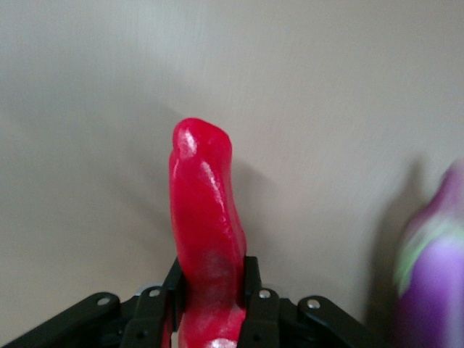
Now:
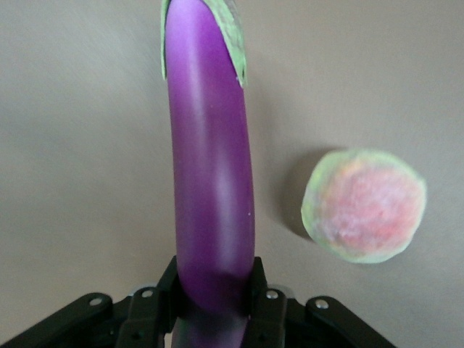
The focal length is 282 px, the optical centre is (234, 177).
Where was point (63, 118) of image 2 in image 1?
hidden
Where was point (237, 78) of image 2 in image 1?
moved
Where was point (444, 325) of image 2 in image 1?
out of view
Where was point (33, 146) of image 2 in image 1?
[138, 186]
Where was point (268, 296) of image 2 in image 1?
on the gripper
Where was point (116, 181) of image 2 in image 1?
hidden
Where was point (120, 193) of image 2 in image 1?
hidden
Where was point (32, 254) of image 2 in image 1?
hidden
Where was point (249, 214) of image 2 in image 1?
moved
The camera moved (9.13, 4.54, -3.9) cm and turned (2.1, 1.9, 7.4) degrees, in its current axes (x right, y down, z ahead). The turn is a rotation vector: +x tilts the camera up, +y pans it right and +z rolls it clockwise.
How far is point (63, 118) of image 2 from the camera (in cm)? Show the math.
Match in image 1: hidden, so can't triangulate
Depth by eye ~ 21.7 cm
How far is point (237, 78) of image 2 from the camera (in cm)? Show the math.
Match in image 1: it moved, so can't triangulate
Depth by eye ~ 10.7 cm
